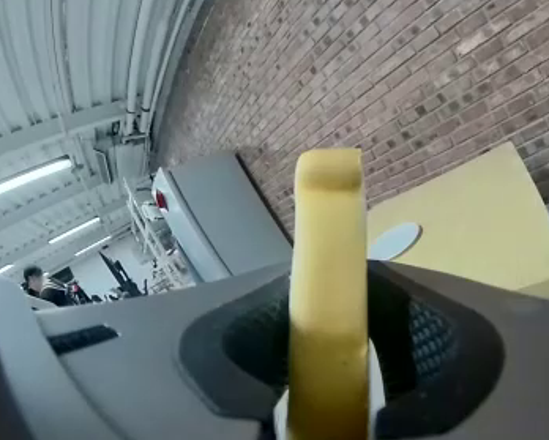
Which one is closer up, pixel (183, 158) or pixel (185, 231)? Answer: Pixel (185, 231)
camera to pixel (447, 164) distance pls
Measure in meters. Answer: Approximately 0.85 meters
Need depth of pixel (119, 169) from the camera. Measure in meters. Answer: Approximately 4.16 meters
So how far away from us is pixel (505, 169) in this picture in meters? Answer: Approximately 0.42 meters
How far are pixel (505, 169) and pixel (518, 177) from each other in meters? Answer: Approximately 0.08 meters
What's the camera's distance to pixel (136, 40) in meters? Answer: Approximately 1.54 meters
How far into the scene is pixel (518, 177), counting from the camera in meters? Answer: Approximately 0.35 meters
